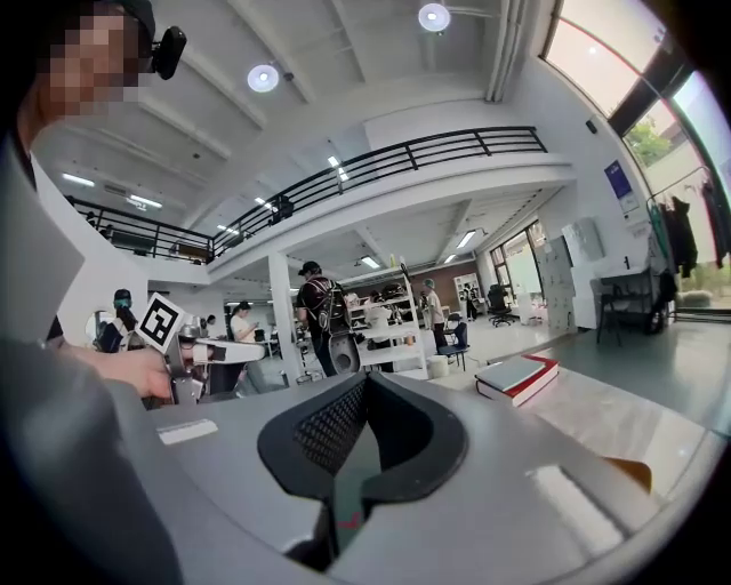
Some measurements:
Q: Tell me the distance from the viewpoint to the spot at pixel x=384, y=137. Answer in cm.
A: I'd say 269.7 centimeters.
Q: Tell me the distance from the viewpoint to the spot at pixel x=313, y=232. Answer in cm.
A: I'd say 250.3 centimeters.
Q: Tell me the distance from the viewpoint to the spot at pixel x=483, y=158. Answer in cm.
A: I'd say 181.9 centimeters.
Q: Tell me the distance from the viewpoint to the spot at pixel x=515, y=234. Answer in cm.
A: I'd say 402.6 centimeters.
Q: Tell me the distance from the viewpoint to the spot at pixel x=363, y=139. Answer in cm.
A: I'd say 427.9 centimeters.
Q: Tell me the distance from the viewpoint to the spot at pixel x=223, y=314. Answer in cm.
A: I'd say 466.9 centimeters.
